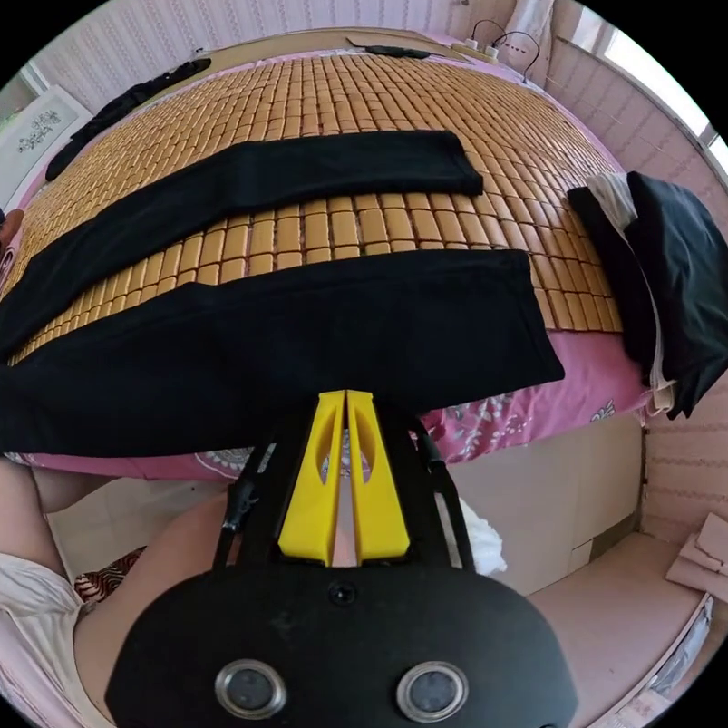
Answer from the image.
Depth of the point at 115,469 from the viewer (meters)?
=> That's 0.180 m.
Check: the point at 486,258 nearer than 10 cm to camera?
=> no
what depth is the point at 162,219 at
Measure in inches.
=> I'd estimate 8.4 in.
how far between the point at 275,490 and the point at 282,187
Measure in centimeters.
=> I'd say 27.3 cm.
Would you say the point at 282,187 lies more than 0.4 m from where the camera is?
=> no
